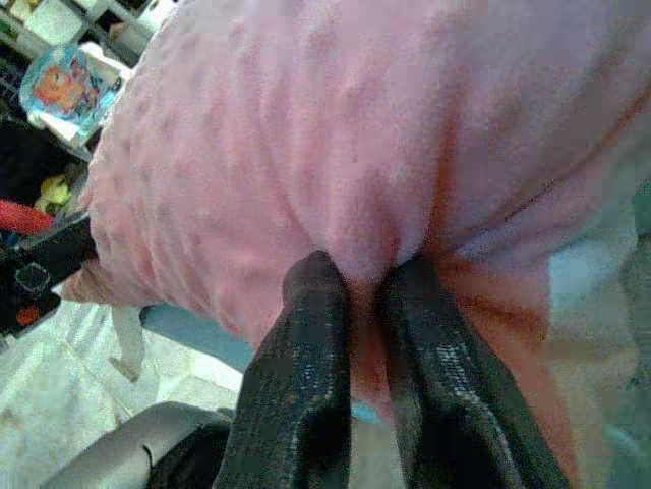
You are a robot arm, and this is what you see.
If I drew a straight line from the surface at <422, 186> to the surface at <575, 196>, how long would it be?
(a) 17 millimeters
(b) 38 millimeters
(b)
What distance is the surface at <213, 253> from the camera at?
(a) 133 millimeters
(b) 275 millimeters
(a)
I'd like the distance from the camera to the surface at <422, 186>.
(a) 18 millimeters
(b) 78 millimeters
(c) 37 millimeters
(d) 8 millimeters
(b)
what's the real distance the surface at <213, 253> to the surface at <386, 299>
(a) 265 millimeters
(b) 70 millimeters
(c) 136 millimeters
(b)
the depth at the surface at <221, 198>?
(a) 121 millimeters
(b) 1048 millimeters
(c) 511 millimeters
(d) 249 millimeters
(a)
